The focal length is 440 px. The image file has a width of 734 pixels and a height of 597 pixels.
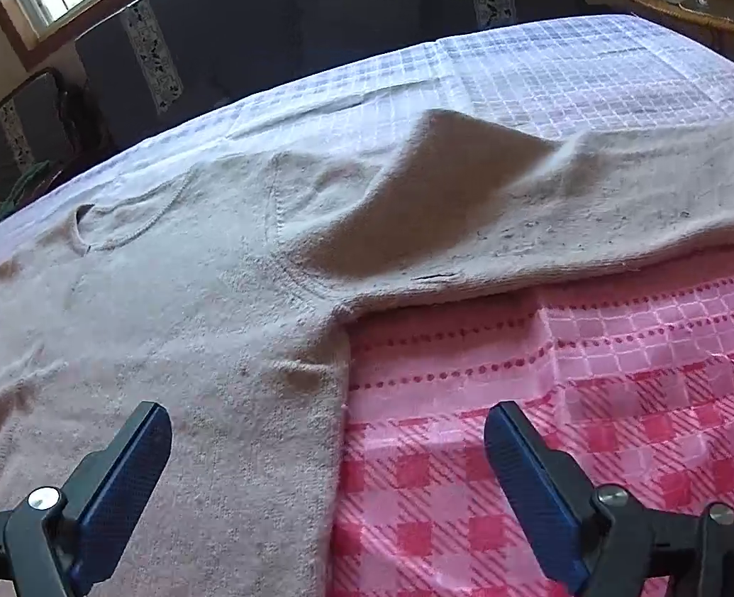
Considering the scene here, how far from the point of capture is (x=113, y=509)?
71 millimetres

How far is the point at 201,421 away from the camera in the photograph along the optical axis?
7.43 inches

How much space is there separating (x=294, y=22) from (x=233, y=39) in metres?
0.19

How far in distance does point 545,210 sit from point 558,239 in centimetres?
2.4

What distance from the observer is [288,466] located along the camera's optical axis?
164mm

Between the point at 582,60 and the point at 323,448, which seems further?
the point at 582,60

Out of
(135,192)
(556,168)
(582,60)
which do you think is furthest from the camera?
(135,192)

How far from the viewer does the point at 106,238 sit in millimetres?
348

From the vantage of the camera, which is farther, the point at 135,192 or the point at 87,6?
the point at 87,6

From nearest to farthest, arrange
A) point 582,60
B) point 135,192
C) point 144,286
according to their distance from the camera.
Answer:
point 144,286
point 582,60
point 135,192

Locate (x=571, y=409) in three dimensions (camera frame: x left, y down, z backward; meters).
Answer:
(-0.078, 0.042, -0.149)

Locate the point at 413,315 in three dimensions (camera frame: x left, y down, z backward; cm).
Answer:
(-2.1, 0.8, -20.1)

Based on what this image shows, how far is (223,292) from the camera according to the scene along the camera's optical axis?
9.72 inches

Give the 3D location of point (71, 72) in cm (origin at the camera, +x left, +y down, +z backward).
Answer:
(109.4, -85.2, -120.2)

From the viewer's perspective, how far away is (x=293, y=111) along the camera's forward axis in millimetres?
404

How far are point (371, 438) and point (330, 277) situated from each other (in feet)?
0.30

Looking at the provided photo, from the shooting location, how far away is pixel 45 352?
10.26 inches

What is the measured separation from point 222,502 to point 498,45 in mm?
475

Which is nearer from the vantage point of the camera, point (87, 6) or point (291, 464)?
point (291, 464)

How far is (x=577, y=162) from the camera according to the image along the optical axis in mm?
238

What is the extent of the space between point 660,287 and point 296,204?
22.4 centimetres

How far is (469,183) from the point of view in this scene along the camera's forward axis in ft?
0.79

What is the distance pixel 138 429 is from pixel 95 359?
19.1 cm
